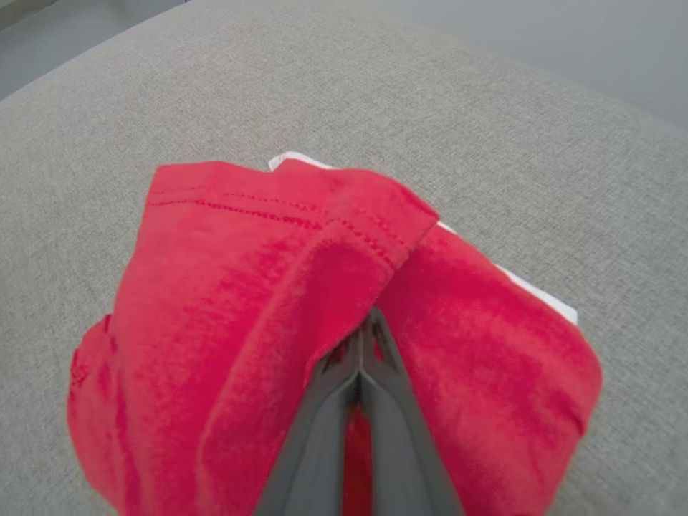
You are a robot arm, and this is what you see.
What depth would a depth sensor at the camera report for the surface at column 232, row 74 (inches)? Number only. -> 10.7
What depth would a depth sensor at the camera report for the surface at column 47, row 294 (inches)? Number only. -> 7.1
What depth would a depth sensor at the camera report for the surface at column 13, row 302 (inches)? Number only. -> 7.2
